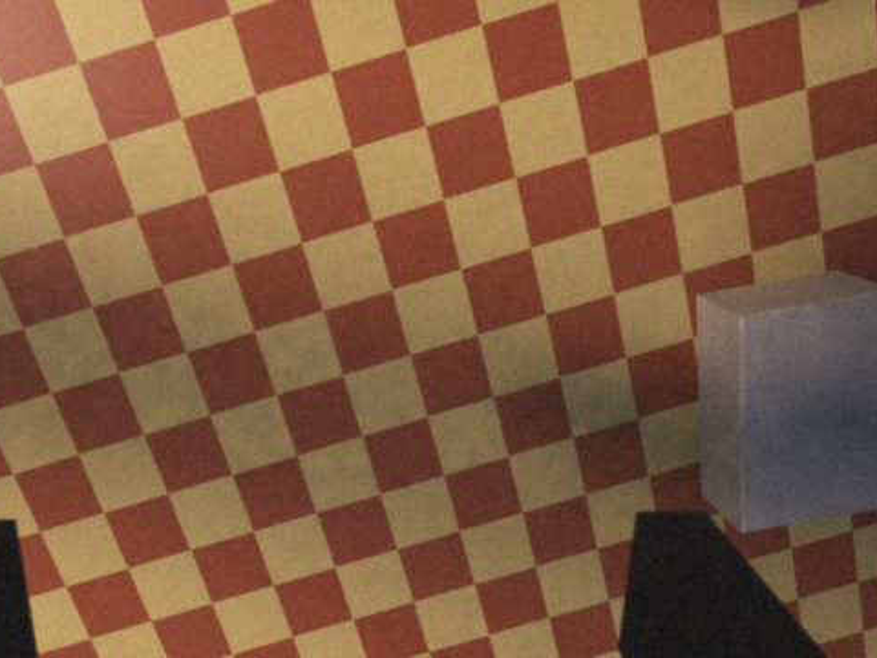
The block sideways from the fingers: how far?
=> 183 millimeters to the right.
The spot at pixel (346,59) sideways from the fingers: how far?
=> 8 millimeters to the right.
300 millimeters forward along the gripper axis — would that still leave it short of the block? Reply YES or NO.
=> NO.
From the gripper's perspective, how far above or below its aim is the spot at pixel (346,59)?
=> 65 millimeters up.
